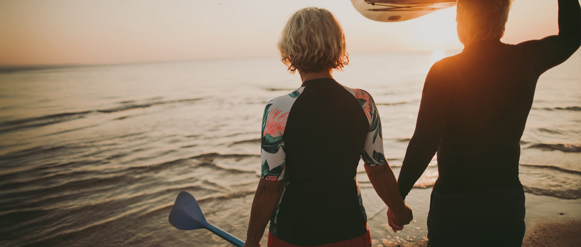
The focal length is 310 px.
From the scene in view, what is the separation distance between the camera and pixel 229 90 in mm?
20891

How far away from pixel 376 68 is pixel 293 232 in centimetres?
4781

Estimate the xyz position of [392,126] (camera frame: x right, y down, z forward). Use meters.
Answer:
(3.01, 0.03, 10.54)

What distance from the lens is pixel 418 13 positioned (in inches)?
129

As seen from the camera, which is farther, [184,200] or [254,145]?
[254,145]

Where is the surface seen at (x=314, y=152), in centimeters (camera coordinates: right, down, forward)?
(9, 14, 158)

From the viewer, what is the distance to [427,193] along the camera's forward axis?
5.50 meters

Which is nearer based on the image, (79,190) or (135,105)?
(79,190)

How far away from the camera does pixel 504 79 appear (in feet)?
5.98

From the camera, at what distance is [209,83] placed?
2701 cm

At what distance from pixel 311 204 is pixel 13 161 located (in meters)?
8.68

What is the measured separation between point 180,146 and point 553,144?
8.72m

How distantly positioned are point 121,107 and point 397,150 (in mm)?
12797

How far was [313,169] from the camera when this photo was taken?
160 centimetres

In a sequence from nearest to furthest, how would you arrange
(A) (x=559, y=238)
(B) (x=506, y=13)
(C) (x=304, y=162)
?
(C) (x=304, y=162) < (B) (x=506, y=13) < (A) (x=559, y=238)

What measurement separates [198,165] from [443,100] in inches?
228

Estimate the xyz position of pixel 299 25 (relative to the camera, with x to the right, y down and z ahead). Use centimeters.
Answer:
(3, -53, 167)

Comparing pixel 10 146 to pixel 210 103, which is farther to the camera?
pixel 210 103

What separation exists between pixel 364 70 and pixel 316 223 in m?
42.3

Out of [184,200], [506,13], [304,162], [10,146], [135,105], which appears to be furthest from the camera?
[135,105]

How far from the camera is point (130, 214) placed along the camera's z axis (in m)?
4.57

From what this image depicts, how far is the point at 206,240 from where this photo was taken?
4021mm

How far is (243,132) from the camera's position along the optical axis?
375 inches
